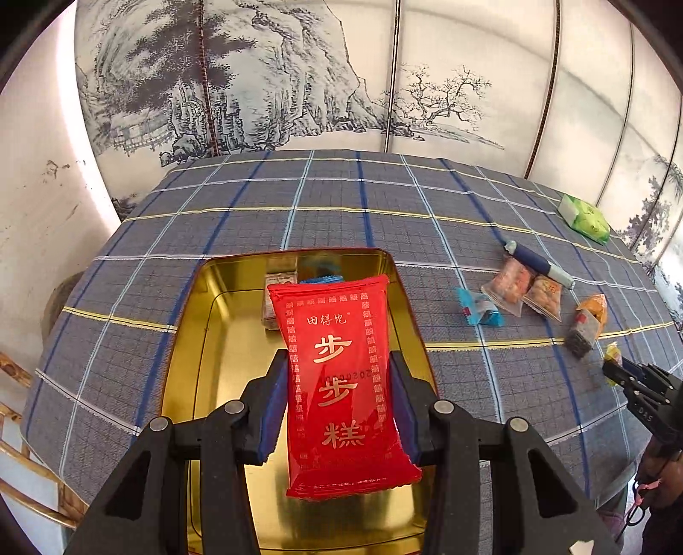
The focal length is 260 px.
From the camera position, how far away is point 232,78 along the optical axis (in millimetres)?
475

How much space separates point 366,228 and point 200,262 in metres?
0.220

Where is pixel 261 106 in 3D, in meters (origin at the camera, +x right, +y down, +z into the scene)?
(-0.210, -0.493, 0.553)

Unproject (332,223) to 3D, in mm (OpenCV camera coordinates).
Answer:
(-10, -91, 348)

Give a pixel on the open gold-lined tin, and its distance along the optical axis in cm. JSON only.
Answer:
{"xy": [188, 342], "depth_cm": 18.3}

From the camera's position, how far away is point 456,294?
27.0 cm

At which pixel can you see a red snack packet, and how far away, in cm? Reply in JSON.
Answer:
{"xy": [342, 376], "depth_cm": 10.9}

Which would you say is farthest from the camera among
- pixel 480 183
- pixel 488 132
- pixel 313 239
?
pixel 488 132

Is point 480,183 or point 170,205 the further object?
point 480,183

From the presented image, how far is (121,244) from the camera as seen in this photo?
1.059 ft

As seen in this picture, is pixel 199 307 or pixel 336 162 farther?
pixel 336 162

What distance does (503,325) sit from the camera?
0.242 m

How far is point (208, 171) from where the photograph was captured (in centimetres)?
49.0

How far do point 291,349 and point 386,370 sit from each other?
42 mm

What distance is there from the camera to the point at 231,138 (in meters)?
0.612

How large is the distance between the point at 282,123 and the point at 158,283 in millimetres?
563

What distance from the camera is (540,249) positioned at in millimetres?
342

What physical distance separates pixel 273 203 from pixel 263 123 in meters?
0.400
